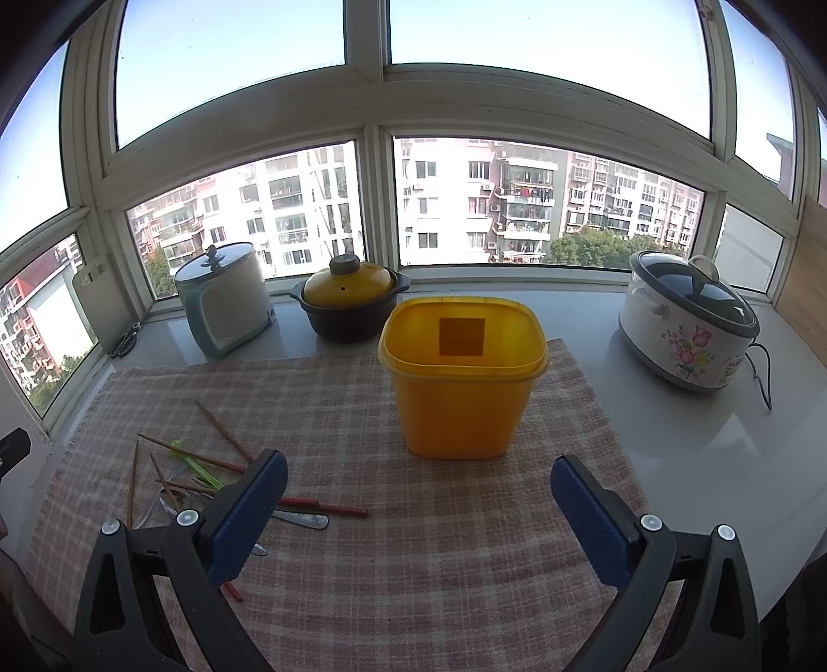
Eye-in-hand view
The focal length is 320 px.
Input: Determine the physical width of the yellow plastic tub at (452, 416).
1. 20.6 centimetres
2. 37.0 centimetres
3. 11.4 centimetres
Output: 3. 11.4 centimetres
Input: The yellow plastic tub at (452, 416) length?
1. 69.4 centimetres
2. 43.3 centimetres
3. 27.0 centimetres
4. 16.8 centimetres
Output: 4. 16.8 centimetres
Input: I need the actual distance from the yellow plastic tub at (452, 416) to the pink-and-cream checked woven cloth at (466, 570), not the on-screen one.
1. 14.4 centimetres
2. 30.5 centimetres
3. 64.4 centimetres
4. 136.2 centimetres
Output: 1. 14.4 centimetres
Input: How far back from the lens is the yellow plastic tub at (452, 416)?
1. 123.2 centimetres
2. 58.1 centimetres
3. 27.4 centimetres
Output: 3. 27.4 centimetres
